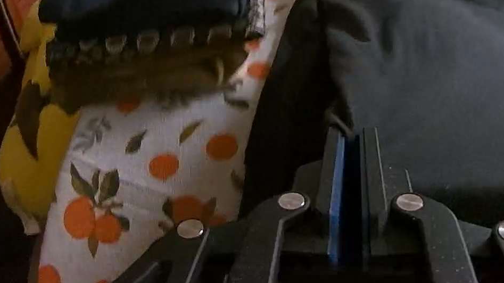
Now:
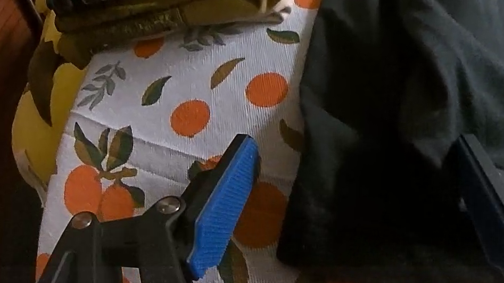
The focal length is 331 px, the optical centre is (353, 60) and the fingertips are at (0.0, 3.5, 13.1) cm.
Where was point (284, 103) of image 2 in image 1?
[235, 158]
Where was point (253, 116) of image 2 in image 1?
[211, 167]
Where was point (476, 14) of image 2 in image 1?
[397, 81]
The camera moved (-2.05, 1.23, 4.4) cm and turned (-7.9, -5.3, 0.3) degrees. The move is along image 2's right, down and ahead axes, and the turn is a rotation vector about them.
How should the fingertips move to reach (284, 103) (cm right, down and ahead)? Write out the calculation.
Match in image 1: (235, 158)
Lens distortion: too large to triangulate
Estimated depth ~ 14.5 cm
Right of the camera = (x - centre x) * depth / focal length = (284 - 353) * 14.5 / 331 = -3.0 cm
Down from the camera = (y - centre y) * depth / focal length = (103 - 60) * 14.5 / 331 = 1.9 cm
Offset = (right, down, depth) - fingertips = (-3.0, 1.9, 14.5) - (0.0, 3.5, 13.1) = (-3.0, -1.6, 1.4) cm
Between the fingers? no
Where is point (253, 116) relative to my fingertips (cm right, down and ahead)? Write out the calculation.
Match in image 1: (211, 167)
Lens distortion: too large to triangulate
Estimated depth ~ 13.9 cm
Right of the camera ~ -4.4 cm
Down from the camera ~ 2.4 cm
Offset = (right, down, depth) - fingertips = (-4.4, 2.4, 13.9) - (0.0, 3.5, 13.1) = (-4.4, -1.1, 0.8) cm
Between the fingers? maybe
